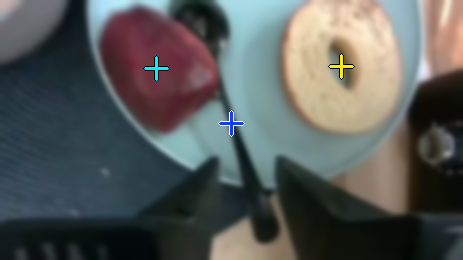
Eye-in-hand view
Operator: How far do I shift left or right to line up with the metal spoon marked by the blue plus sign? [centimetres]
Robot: 1.0 centimeters left
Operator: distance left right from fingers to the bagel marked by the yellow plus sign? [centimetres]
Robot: 7.7 centimeters right
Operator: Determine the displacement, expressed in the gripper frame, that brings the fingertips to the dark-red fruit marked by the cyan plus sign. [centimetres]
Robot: 5.0 centimeters left / 4.1 centimeters up / 3.4 centimeters forward
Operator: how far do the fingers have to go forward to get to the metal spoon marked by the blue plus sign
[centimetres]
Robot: 6.8 centimeters
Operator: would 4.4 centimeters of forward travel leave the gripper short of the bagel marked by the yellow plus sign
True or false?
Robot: true
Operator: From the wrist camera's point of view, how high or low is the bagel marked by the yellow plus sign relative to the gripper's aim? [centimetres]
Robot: 3.6 centimeters up
